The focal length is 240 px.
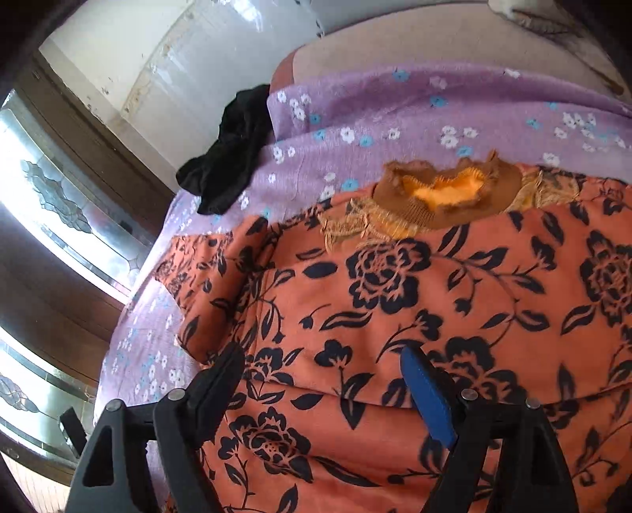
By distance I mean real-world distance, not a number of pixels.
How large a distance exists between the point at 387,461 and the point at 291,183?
0.351 metres

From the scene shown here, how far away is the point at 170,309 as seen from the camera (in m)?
0.338

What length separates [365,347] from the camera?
14.2 centimetres

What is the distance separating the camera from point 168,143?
88.0 centimetres

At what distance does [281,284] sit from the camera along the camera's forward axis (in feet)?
0.680

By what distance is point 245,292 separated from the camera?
232mm

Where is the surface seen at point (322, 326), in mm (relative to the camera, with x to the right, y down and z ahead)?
(1, 34, 164)

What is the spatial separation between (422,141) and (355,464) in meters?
0.325

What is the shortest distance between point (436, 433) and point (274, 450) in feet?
0.376

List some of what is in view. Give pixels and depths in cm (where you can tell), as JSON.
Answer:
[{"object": "purple flowered sheet", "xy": [395, 115], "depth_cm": 29.2}, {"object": "brown collar", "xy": [446, 193]}]

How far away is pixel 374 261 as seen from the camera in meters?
0.171

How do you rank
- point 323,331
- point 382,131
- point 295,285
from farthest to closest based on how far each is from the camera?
point 382,131, point 295,285, point 323,331

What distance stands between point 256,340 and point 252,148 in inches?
17.06

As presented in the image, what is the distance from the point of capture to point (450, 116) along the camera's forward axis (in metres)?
0.240

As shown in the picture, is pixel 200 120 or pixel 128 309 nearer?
pixel 128 309

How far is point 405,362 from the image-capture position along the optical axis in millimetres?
102

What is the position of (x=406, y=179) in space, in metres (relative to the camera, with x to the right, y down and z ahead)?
(0.078, -0.089, 0.197)

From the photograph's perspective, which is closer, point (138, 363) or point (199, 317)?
point (199, 317)
